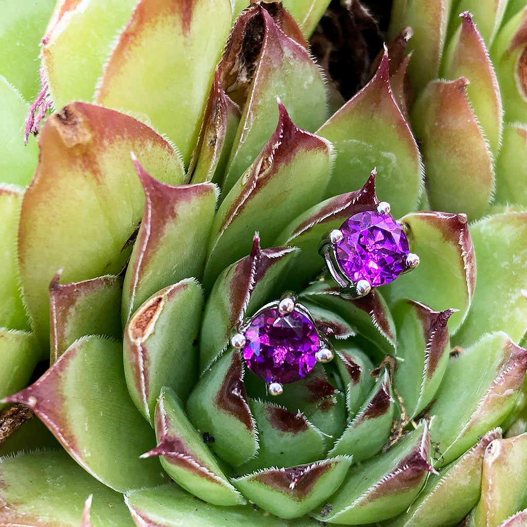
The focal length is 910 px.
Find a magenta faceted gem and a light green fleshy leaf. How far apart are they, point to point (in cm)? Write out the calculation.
Magenta faceted gem: pixel (281, 346), depth ≈ 7.2 cm
Light green fleshy leaf: pixel (86, 199), depth ≈ 7.0 cm
Gap across the image ≈ 1.9 cm
Depth gap = 7.2 - 7.0 = 0.2 cm
Distance = √(gap across the image² + depth gap²) = √(1.9² + 0.2²) = 1.9 cm
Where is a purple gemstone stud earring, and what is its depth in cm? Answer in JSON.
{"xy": [367, 251], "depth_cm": 7.4}
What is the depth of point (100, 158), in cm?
6.9
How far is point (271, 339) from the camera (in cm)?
7.3
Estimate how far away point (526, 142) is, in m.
0.083
